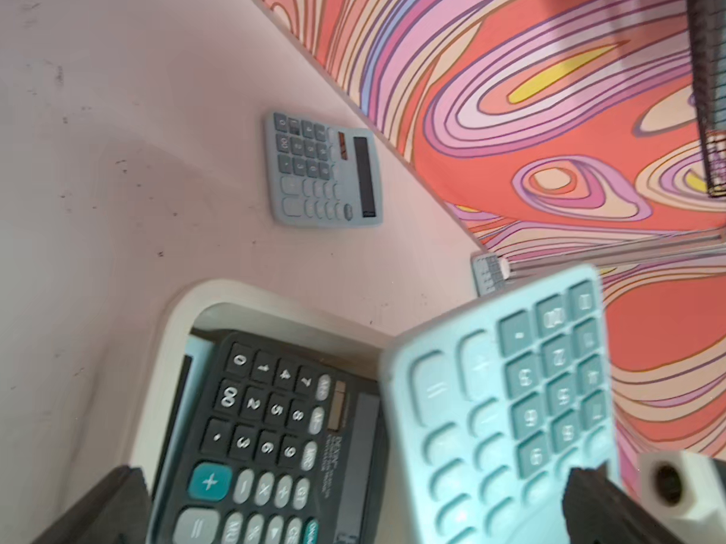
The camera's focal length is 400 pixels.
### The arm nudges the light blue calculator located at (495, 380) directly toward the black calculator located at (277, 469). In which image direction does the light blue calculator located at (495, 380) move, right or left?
left

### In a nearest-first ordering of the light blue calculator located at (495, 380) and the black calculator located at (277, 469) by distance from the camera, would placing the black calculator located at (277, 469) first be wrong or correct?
wrong

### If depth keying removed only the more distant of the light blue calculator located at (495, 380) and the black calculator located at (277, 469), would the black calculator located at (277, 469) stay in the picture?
no

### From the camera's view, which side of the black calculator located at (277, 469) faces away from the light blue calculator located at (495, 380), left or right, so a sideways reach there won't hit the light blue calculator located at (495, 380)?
left

